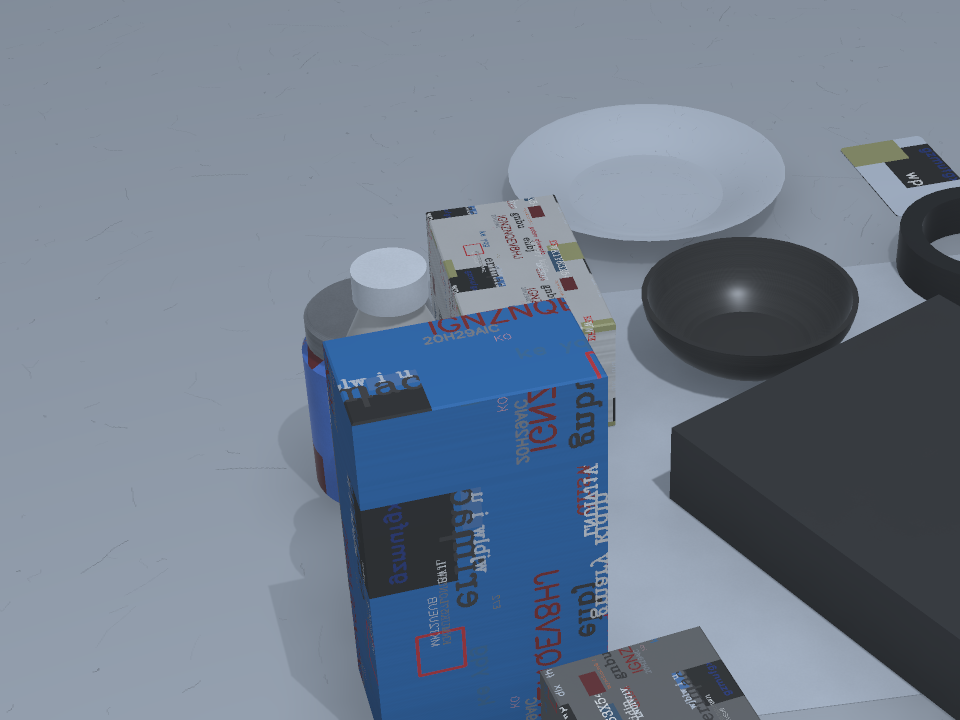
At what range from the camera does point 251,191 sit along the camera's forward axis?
111.6cm

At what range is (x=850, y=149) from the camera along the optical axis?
3.696 feet

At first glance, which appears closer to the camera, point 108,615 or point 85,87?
point 108,615

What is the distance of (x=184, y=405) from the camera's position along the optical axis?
36.96 inches

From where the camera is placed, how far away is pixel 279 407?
0.934 meters

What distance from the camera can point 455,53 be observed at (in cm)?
126.0

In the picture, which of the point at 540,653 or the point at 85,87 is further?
the point at 85,87

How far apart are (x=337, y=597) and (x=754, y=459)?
19.7 centimetres

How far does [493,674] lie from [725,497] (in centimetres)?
15.7

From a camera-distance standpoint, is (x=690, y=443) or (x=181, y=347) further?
(x=181, y=347)

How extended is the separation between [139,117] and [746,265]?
0.443 metres

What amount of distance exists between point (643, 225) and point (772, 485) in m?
0.293

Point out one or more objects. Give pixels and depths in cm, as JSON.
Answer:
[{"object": "box", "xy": [472, 507], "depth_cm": 67.1}, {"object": "plate", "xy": [649, 171], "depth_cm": 110.8}]

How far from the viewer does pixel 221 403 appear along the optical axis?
3.080ft

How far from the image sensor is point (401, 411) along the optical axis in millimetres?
640

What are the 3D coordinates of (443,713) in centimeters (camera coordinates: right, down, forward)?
(-1.5, 14.2, 72.8)

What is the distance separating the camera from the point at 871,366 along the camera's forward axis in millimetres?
867

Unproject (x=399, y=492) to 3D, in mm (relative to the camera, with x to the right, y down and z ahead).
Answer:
(-29, 48, 657)
